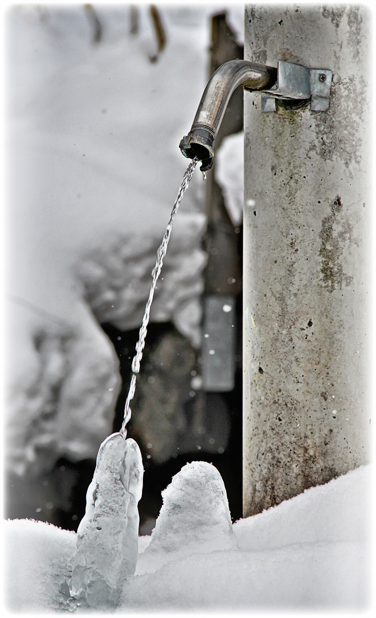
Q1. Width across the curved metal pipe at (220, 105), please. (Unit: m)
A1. 0.04 m

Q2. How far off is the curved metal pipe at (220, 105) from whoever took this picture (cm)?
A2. 92 cm

